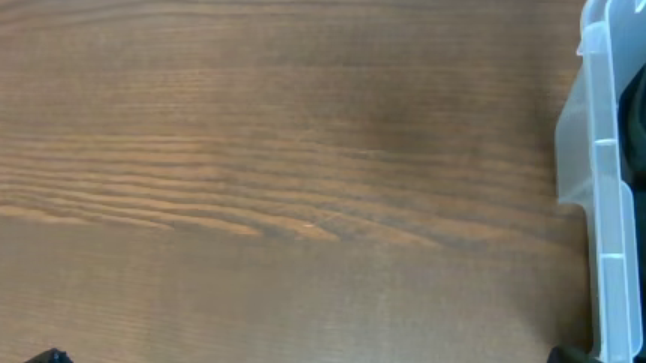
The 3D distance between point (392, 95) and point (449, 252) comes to 128 mm.
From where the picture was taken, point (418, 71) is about 386 mm away.
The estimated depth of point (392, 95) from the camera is 385 mm.
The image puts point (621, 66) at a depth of 287 mm.
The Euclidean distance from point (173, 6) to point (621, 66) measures 360 mm.
